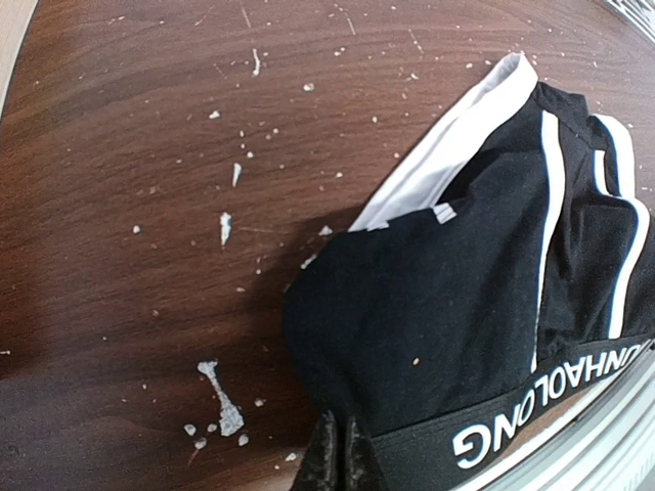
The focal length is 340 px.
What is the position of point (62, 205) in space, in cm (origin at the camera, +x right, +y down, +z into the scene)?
(-11.4, -2.1, 11.1)

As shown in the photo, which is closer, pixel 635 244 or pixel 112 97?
pixel 112 97

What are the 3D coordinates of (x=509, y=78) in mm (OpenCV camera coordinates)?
(108, -111, 178)

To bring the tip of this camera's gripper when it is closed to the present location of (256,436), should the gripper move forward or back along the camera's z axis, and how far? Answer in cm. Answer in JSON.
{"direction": "forward", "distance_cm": 3.0}

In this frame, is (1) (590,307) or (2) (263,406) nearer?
(2) (263,406)

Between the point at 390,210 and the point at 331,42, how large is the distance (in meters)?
0.092

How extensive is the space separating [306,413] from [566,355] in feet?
0.491

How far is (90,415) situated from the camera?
0.344 feet

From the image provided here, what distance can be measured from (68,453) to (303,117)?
18.2 centimetres

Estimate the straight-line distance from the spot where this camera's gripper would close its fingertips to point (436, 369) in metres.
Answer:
0.051

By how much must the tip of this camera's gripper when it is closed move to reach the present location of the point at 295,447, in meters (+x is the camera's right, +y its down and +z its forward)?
(-0.018, 0.027, 0.033)

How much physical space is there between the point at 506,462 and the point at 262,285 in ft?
0.545

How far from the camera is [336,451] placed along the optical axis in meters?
0.076

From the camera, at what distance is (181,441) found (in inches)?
4.52

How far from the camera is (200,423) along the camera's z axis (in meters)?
0.118

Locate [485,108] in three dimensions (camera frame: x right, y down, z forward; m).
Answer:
(0.083, -0.082, 0.169)

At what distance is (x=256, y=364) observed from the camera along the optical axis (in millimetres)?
127

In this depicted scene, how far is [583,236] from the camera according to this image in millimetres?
174

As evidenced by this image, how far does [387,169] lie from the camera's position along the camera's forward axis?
15.2 centimetres

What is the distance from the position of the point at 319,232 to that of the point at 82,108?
0.123 m

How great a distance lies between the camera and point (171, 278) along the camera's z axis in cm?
12.2

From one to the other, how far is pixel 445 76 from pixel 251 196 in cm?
12.8

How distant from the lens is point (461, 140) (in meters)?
0.161

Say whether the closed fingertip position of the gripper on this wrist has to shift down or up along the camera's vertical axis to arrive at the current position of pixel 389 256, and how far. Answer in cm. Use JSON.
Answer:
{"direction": "up", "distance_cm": 5.2}

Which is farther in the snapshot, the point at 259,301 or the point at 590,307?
the point at 590,307
